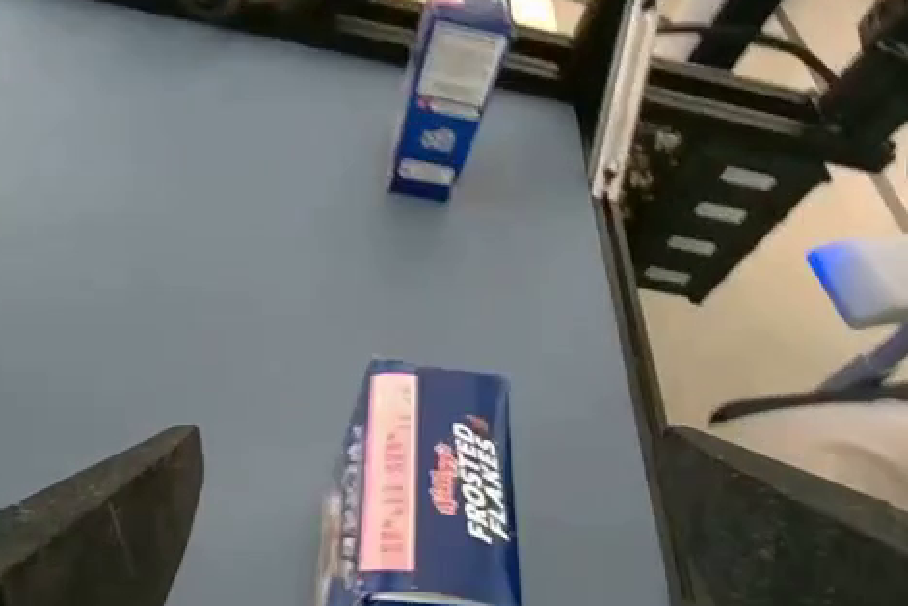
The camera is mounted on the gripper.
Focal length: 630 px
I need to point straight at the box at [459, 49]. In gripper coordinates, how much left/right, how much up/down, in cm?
right 3.1, up 8.8
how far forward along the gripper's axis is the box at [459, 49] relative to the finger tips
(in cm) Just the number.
25.8
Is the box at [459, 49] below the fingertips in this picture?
no
